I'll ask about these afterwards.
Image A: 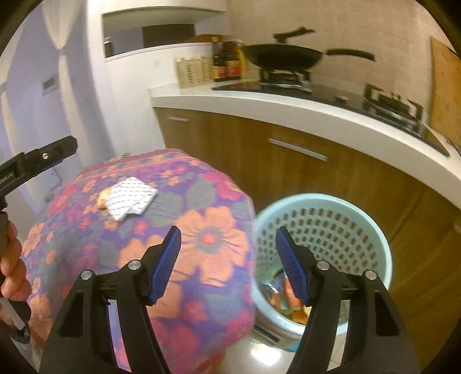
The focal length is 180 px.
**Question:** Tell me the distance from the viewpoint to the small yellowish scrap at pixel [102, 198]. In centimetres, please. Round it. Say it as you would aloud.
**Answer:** twenty-eight centimetres

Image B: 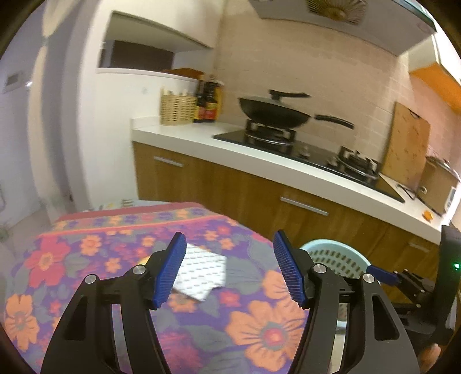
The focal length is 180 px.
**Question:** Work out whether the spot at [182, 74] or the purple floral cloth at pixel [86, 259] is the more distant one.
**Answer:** the spot at [182, 74]

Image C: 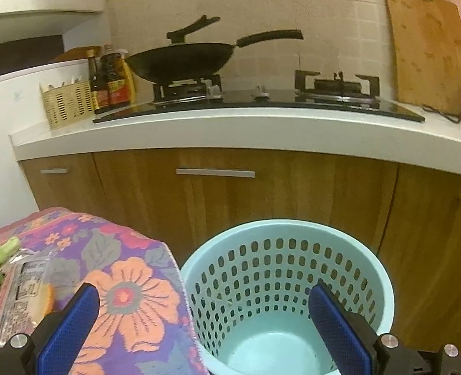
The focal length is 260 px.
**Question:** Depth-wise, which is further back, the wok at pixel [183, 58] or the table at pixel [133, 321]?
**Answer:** the wok

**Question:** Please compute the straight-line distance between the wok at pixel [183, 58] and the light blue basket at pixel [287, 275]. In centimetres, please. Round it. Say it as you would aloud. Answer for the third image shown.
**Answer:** fifty-five centimetres

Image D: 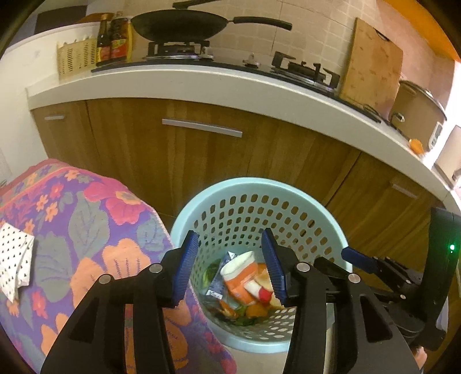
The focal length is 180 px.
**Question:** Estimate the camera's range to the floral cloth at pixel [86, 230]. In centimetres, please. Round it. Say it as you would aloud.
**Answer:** thirteen centimetres

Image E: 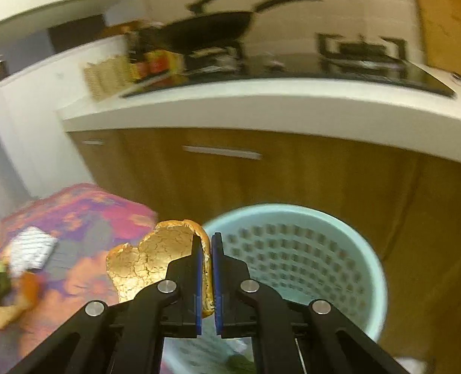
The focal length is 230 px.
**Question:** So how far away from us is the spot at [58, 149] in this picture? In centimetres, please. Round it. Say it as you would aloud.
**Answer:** sixty-eight centimetres

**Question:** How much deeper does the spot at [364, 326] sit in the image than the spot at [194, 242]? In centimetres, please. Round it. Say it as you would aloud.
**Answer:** seven centimetres

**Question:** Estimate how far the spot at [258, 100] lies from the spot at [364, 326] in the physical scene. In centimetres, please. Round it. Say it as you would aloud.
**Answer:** twenty-nine centimetres

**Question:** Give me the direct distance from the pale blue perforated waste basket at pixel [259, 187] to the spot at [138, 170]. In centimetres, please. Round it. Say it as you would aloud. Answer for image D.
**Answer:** twenty-nine centimetres

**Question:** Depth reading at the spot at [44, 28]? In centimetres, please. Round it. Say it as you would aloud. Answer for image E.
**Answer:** sixty-five centimetres

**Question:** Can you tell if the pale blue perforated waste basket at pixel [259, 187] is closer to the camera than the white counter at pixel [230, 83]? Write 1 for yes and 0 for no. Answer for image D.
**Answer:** 0

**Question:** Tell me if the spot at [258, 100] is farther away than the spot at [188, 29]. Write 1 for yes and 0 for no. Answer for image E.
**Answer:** 0

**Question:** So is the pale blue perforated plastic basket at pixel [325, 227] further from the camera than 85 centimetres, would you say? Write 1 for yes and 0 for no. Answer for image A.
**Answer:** 0

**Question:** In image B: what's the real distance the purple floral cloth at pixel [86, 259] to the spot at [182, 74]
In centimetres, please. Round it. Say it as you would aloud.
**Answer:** ninety-nine centimetres

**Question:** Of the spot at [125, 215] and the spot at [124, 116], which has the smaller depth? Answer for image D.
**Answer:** the spot at [125, 215]

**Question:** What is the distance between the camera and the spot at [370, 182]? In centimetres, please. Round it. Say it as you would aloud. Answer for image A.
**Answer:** twenty-seven centimetres

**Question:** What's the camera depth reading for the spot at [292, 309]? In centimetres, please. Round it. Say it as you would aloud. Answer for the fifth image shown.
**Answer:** seven centimetres

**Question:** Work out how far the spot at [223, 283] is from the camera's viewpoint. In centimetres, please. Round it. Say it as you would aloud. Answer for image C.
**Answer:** thirty-nine centimetres

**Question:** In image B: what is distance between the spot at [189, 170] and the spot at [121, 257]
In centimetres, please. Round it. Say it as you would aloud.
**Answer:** thirty-nine centimetres

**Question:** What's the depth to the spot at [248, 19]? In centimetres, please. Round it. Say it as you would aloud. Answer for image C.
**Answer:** eighty centimetres

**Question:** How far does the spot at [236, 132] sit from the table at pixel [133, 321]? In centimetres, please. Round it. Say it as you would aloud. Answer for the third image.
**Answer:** twenty-nine centimetres

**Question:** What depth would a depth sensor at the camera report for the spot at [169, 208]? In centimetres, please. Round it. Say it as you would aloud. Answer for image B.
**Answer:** thirty-nine centimetres

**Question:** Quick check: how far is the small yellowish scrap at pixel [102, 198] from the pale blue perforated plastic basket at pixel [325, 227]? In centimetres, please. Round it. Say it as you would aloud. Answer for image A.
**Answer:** forty-eight centimetres

